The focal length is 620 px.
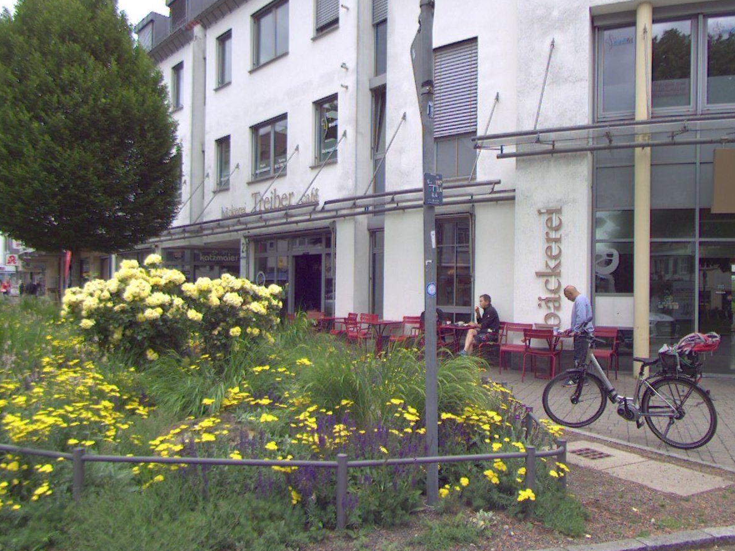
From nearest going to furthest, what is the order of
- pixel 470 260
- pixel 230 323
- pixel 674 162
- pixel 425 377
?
1. pixel 425 377
2. pixel 230 323
3. pixel 674 162
4. pixel 470 260

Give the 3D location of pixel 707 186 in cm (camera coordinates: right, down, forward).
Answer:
(551, -139, 996)

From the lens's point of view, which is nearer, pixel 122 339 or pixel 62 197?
pixel 122 339

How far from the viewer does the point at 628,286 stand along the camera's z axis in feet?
34.9

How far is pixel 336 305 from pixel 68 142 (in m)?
6.85

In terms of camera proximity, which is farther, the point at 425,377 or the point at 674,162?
the point at 674,162

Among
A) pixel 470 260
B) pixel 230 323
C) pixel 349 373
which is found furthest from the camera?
pixel 470 260

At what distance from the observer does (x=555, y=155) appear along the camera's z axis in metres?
11.0

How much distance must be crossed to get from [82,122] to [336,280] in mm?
6560

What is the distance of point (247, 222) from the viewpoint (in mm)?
17789

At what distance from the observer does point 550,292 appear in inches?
432

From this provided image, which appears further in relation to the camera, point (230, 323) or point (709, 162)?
point (709, 162)

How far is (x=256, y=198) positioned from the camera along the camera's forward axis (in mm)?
17736

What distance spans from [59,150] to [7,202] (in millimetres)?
1573

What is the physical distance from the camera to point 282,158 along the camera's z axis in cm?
1672

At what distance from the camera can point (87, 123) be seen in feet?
44.8

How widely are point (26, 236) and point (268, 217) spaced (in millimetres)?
5947

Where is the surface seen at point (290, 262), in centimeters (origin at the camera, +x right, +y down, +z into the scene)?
(-210, -35, 1692)

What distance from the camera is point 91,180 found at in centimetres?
1377

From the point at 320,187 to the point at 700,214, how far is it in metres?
8.49

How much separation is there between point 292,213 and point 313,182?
114 centimetres

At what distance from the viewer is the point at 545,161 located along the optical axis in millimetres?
11075

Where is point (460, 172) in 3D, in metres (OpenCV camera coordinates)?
(1.88, -1.99, 12.40)
